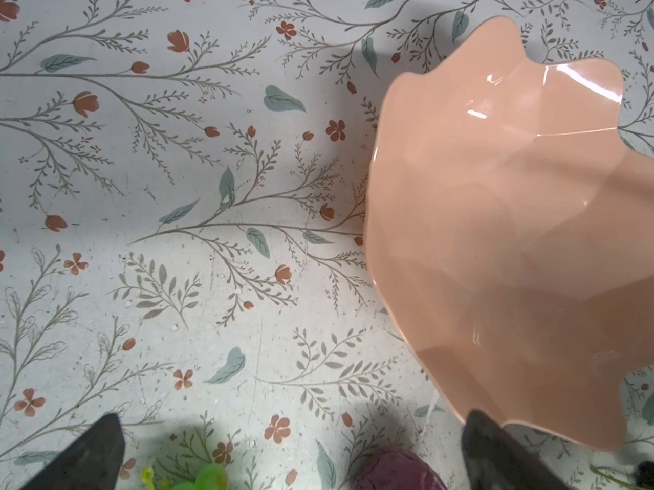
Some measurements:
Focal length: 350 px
Suppose a toy car drives from the peach-pink fruit bowl located at <521, 218> straight to the photo's right side. Does it have to cross the middle of the photo? Return JSON. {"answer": "no"}
Is the peach-pink fruit bowl located at <521, 218>'s pixel x-coordinate less than half the image width? Return JSON. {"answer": "no"}
